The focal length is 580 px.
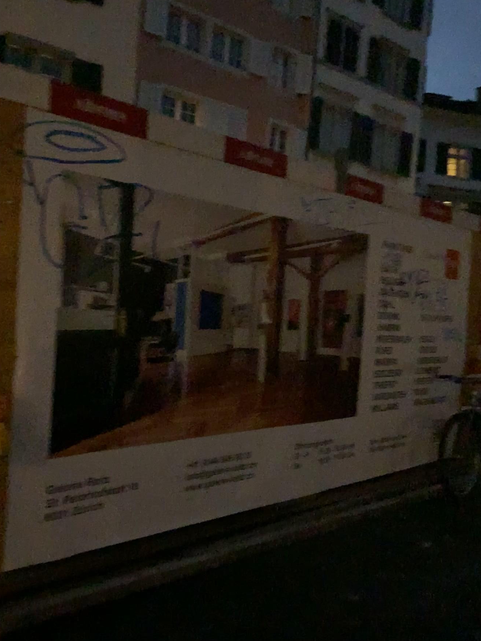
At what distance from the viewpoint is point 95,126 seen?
8.82 feet

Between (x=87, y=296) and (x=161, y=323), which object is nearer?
(x=87, y=296)

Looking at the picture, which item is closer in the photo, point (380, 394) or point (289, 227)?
point (289, 227)

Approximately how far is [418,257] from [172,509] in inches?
106

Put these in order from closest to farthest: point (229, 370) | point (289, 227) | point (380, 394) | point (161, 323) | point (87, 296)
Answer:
point (87, 296) → point (161, 323) → point (229, 370) → point (289, 227) → point (380, 394)

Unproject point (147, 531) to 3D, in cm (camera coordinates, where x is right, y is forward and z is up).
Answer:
(-47, 295, -107)

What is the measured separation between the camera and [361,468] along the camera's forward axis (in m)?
4.26

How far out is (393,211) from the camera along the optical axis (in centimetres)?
416

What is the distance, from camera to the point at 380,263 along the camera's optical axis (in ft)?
13.8

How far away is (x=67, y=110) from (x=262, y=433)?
6.79 ft

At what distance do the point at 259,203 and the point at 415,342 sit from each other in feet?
6.53

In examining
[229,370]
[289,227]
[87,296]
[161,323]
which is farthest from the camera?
[289,227]

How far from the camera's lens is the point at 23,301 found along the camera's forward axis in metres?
2.48

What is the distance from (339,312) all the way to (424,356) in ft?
3.72

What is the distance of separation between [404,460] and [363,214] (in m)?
2.05

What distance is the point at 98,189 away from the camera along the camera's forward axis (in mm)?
2711

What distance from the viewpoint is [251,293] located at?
3.39 metres

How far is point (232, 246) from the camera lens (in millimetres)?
3326

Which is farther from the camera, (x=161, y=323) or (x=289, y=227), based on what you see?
(x=289, y=227)

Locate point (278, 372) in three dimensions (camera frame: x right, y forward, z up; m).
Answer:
(0.24, 3.61, -0.32)

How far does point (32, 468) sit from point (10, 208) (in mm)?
1136

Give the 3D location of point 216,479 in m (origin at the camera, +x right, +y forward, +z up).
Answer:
(-0.14, 3.30, -0.90)

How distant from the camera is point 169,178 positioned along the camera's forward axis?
2.94m
